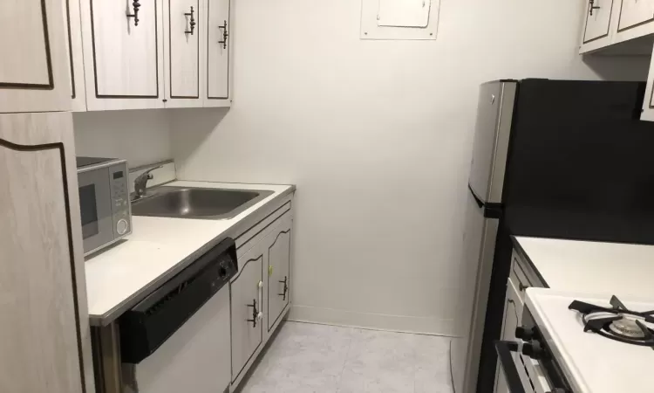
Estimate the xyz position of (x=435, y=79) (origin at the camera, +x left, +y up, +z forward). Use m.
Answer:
(-0.60, 0.65, 2.58)

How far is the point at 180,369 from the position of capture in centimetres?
156

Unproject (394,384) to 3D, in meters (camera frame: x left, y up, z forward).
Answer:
(-0.35, -0.97, 2.38)

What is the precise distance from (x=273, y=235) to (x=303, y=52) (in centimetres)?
106

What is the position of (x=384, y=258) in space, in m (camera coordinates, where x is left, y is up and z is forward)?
(-0.35, -0.38, 2.84)

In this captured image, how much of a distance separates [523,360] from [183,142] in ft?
7.44

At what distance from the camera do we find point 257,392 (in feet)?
7.49

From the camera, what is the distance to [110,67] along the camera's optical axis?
1.61 meters

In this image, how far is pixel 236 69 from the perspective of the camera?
2.75 m

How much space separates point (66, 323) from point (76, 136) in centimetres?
123

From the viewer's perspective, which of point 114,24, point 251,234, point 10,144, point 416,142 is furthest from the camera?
point 416,142

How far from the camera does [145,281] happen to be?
4.31ft

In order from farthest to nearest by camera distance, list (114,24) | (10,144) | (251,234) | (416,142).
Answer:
(416,142), (251,234), (114,24), (10,144)

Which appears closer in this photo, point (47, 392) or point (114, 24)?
point (47, 392)

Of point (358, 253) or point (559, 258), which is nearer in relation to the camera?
point (559, 258)

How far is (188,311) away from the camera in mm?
1504

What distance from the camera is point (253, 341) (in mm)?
2262

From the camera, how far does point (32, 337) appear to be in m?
0.93

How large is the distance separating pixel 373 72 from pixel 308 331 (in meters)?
1.61

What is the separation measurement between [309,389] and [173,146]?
1656 mm

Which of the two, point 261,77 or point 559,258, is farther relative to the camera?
point 261,77

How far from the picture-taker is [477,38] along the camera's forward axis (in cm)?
250

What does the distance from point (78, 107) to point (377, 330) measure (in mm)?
2142
